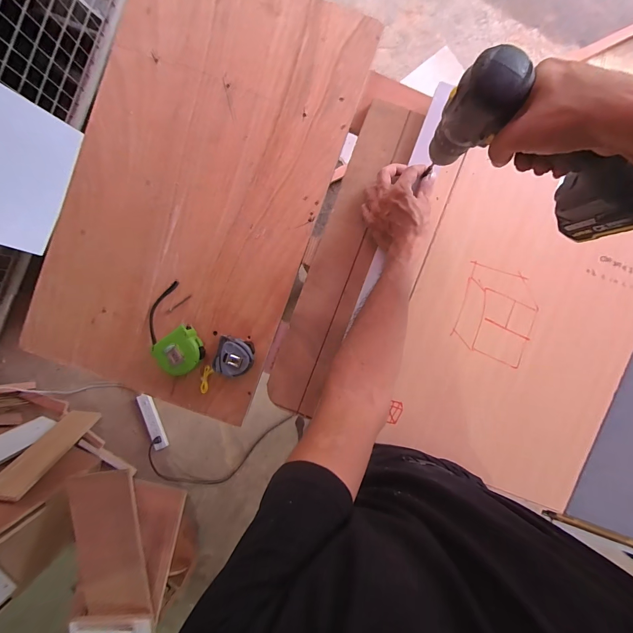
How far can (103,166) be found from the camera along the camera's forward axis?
21.82 inches

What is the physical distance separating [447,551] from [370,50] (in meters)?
0.696

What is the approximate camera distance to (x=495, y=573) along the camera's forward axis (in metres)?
0.208

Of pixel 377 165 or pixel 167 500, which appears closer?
pixel 377 165

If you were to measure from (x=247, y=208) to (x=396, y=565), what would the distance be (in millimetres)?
523

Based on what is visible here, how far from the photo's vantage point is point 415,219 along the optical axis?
1.534ft

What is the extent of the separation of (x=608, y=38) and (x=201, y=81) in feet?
5.671

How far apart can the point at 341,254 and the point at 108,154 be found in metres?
0.441

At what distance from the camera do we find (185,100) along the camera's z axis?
544mm

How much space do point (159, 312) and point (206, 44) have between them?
1.560 feet

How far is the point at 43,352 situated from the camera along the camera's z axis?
0.554 metres

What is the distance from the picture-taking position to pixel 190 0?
1.778 ft

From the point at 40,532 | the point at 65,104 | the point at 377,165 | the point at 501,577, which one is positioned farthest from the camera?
the point at 65,104

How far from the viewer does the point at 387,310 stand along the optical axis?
1.325ft

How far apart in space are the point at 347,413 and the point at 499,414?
387 millimetres

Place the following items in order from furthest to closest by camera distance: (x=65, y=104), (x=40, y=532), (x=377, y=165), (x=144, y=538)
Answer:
(x=65, y=104)
(x=40, y=532)
(x=144, y=538)
(x=377, y=165)

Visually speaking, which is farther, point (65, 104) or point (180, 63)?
point (65, 104)

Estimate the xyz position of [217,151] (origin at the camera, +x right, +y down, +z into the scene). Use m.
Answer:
(-0.172, -0.287, 0.547)

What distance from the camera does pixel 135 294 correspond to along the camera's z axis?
0.551 meters

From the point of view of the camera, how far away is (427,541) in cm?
23.8

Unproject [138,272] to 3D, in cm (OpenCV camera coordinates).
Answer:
(-31.1, -7.6, 55.0)

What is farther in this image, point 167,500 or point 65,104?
point 65,104

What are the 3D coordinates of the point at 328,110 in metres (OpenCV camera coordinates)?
(0.021, -0.358, 0.546)
